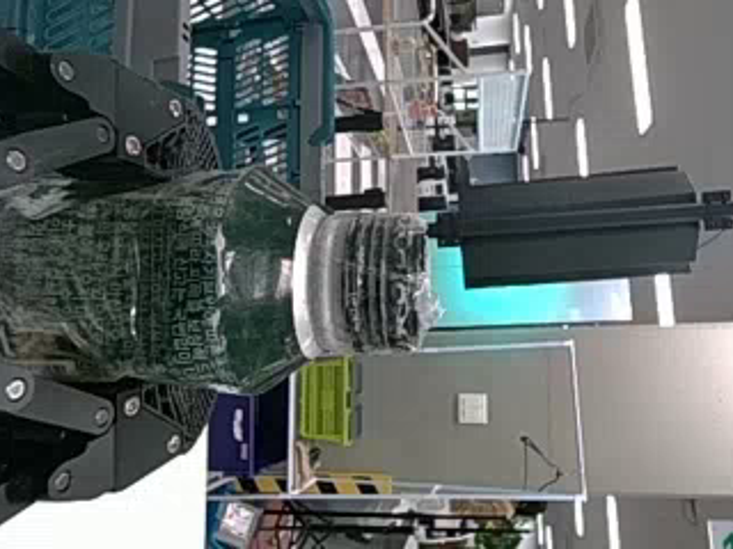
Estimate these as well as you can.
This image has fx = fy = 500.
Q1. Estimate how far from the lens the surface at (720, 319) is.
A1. 2.823 m

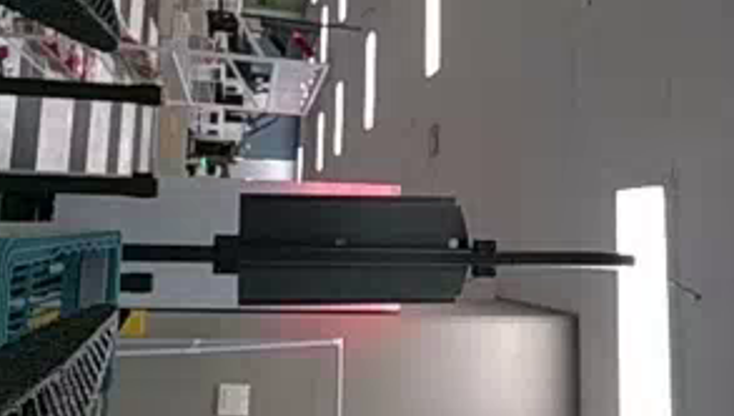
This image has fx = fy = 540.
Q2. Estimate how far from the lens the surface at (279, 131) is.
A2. 6.165 m

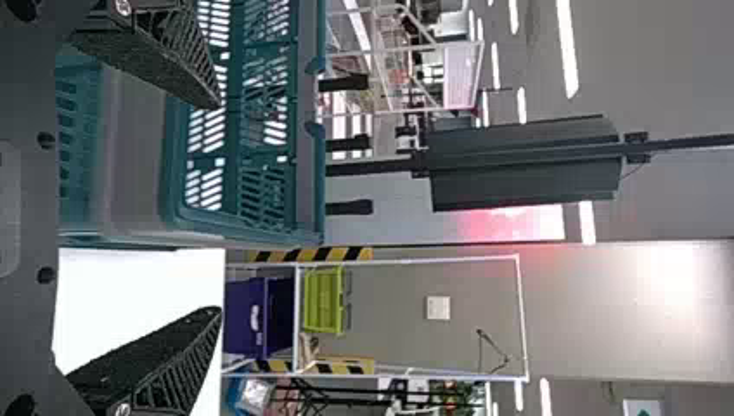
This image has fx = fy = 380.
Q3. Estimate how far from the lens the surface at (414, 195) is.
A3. 2.248 m

